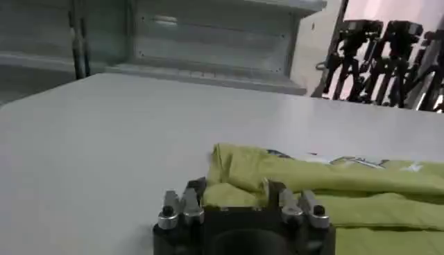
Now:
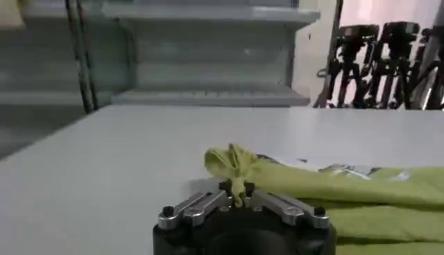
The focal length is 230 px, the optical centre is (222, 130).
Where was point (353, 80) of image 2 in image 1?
[351, 76]
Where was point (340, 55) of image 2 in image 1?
[342, 49]
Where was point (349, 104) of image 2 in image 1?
[345, 99]
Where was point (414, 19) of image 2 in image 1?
[418, 20]
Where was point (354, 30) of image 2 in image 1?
[358, 25]
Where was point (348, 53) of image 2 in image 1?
[349, 48]
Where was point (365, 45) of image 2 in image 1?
[367, 41]
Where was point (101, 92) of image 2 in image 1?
[95, 62]
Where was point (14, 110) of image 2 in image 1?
[1, 71]
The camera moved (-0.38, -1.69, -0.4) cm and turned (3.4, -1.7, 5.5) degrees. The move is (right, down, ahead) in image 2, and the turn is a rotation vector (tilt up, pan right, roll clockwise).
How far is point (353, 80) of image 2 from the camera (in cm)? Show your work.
Same point in image 1: (351, 76)
Lens distortion: small
With the camera's turn undone = (351, 76) rotated by (-3.4, 1.7, -5.5) degrees = (353, 77)
Disparity in y = 77 − 80 = -3 px, too small to triangulate
Depth ≈ 117.2 cm
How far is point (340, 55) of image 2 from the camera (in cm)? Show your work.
Same point in image 1: (342, 49)
Lens distortion: small
With the camera's turn undone = (342, 49) rotated by (-3.4, 1.7, -5.5) degrees = (341, 52)
Disparity in y = 52 − 55 = -3 px, too small to triangulate
Depth ≈ 118.2 cm
